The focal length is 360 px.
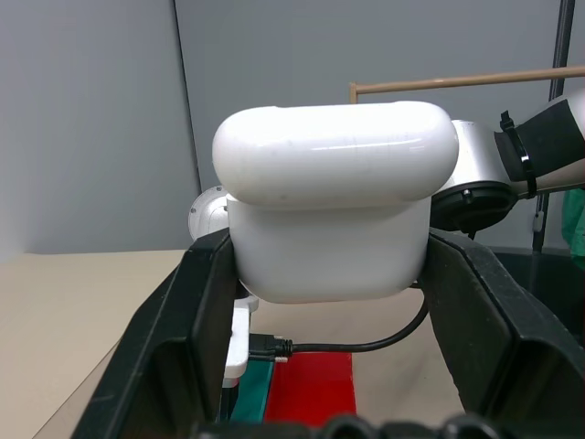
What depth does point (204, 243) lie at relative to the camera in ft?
0.276

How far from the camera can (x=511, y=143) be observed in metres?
0.265

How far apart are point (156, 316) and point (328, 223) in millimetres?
42

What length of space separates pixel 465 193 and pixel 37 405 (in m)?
0.417

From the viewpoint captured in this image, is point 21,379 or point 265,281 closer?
point 265,281

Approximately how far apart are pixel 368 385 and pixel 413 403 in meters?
0.041

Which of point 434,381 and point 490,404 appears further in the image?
point 434,381

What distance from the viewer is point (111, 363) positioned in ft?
0.196

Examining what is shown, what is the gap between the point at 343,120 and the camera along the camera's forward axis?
7.3 centimetres

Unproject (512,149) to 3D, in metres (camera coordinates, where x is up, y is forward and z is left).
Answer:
(0.053, 0.262, -0.162)

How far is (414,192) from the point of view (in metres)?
0.075

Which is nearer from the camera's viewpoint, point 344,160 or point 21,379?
point 344,160

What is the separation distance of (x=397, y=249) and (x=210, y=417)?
0.055m

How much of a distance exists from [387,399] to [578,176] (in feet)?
0.741

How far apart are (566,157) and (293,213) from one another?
0.830 ft

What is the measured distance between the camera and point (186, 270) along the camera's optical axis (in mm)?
73

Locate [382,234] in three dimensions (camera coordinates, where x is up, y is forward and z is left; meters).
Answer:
(-0.003, 0.085, -0.021)

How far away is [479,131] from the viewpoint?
0.257m

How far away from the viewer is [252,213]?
3.28 inches

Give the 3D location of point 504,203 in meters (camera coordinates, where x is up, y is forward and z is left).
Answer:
(0.012, 0.252, -0.149)

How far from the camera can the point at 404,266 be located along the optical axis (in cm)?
8.8
